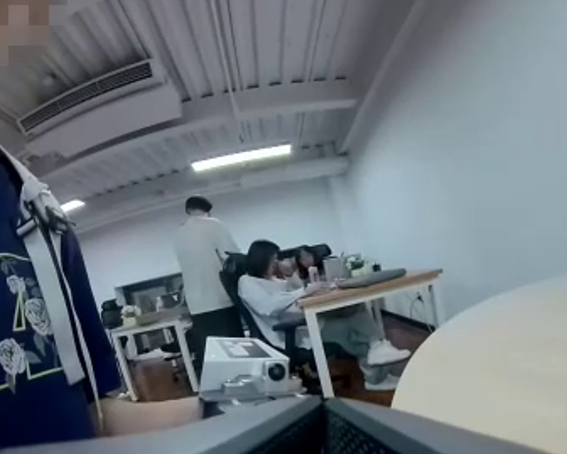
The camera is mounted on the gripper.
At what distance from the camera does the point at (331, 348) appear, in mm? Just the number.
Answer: 1385
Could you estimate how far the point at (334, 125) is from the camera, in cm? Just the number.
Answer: 382.6
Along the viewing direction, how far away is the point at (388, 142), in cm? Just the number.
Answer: 254.5
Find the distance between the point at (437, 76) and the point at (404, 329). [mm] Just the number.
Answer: 2527
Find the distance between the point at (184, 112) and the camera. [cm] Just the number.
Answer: 280.2
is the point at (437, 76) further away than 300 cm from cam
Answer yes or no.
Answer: no
